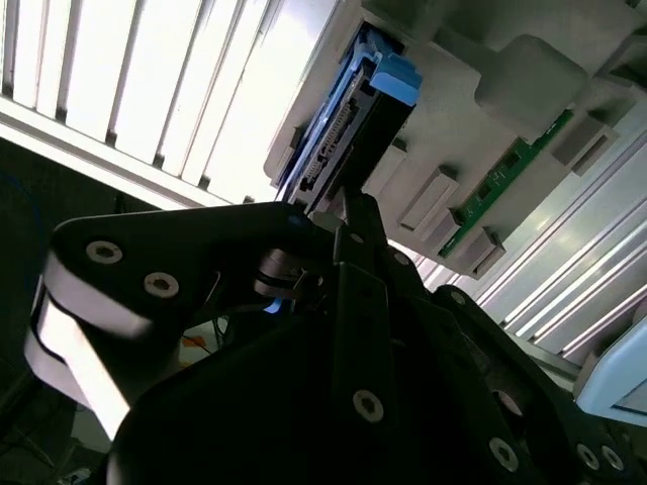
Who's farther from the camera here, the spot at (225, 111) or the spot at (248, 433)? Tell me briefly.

That's the spot at (225, 111).

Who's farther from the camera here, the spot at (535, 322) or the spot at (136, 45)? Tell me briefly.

That's the spot at (535, 322).

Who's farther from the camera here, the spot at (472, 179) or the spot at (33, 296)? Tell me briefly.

That's the spot at (33, 296).

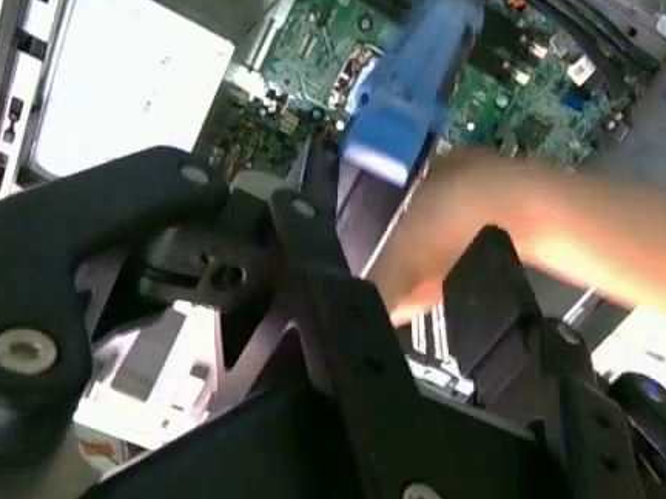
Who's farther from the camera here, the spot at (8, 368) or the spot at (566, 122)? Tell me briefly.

That's the spot at (566, 122).

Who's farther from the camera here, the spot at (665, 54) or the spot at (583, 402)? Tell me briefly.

That's the spot at (665, 54).

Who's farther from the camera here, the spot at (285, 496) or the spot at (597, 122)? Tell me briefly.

That's the spot at (597, 122).

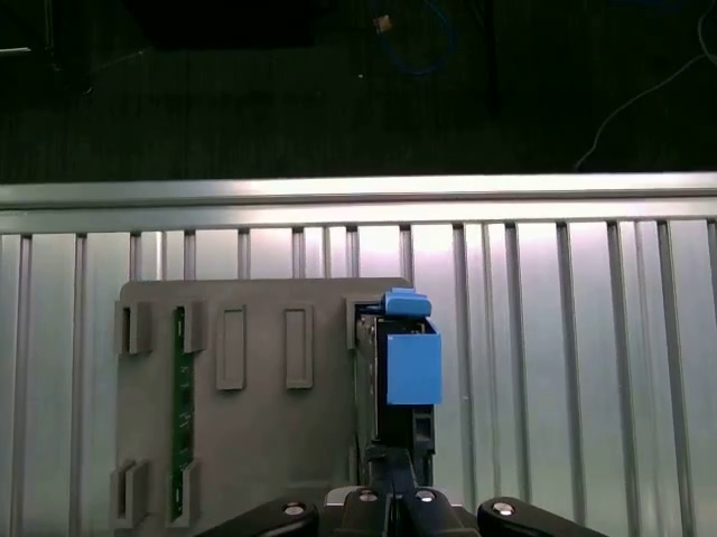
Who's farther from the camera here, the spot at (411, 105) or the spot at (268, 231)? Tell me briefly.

That's the spot at (411, 105).

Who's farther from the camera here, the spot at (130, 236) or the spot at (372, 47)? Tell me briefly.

That's the spot at (372, 47).

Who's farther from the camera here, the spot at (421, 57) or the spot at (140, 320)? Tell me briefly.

That's the spot at (421, 57).

